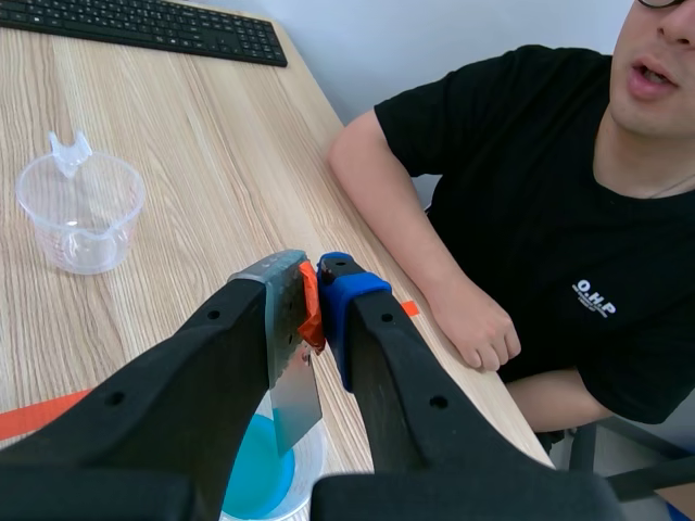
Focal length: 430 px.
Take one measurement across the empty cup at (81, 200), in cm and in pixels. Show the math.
Real size ~ 10.7 cm
Endpoints: (46, 257), (109, 156)
Apparent size = sqrt((109 - 46)**2 + (257 - 156)**2) = 119 px
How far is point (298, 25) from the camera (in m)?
0.823
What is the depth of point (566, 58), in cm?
52.0
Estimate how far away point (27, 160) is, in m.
0.447
